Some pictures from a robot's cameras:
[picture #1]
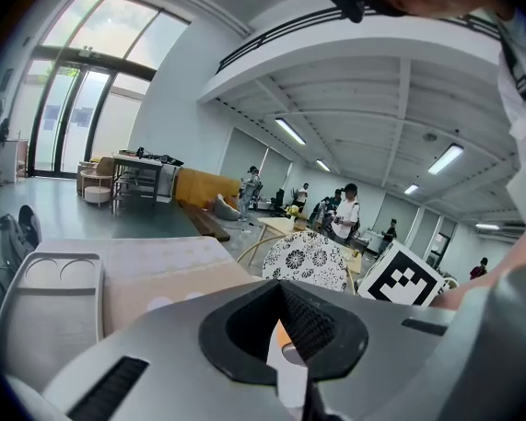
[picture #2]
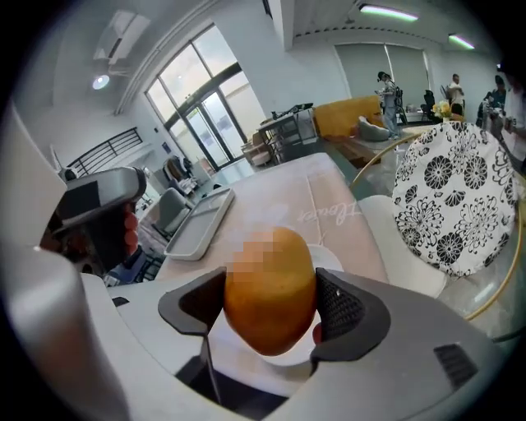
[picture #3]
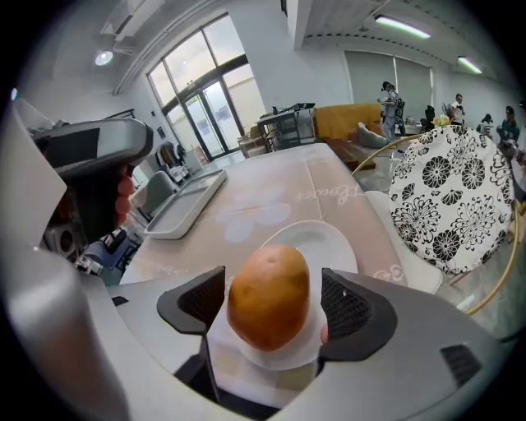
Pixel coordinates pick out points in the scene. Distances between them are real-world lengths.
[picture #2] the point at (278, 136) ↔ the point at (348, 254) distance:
254 cm
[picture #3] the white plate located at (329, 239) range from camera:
15 cm
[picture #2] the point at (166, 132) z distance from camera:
329 cm
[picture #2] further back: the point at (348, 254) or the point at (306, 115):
the point at (306, 115)
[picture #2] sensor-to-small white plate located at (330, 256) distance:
16 cm
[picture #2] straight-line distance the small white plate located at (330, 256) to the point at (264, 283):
14 cm
